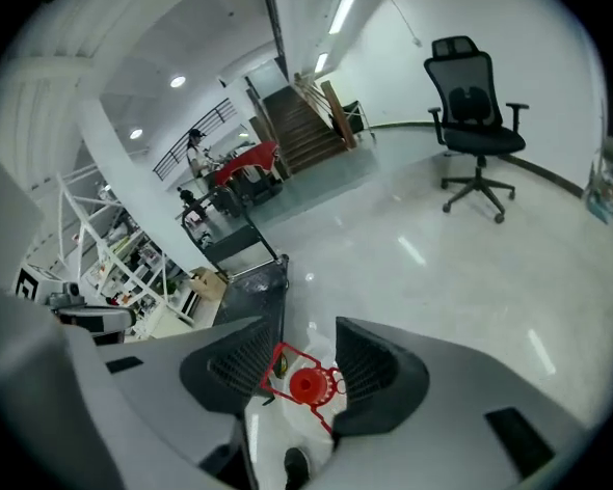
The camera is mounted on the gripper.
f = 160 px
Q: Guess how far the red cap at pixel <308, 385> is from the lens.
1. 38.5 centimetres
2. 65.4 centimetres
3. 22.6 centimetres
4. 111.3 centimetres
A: 3. 22.6 centimetres
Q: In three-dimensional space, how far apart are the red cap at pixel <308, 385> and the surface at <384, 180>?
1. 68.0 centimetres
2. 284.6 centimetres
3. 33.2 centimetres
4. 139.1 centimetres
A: 4. 139.1 centimetres
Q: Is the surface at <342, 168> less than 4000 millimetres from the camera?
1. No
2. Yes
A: 2. Yes
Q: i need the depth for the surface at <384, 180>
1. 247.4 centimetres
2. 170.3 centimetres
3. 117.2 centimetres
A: 3. 117.2 centimetres
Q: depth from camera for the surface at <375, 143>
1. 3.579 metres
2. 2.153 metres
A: 2. 2.153 metres
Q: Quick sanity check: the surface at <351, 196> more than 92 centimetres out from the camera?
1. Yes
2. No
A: 1. Yes
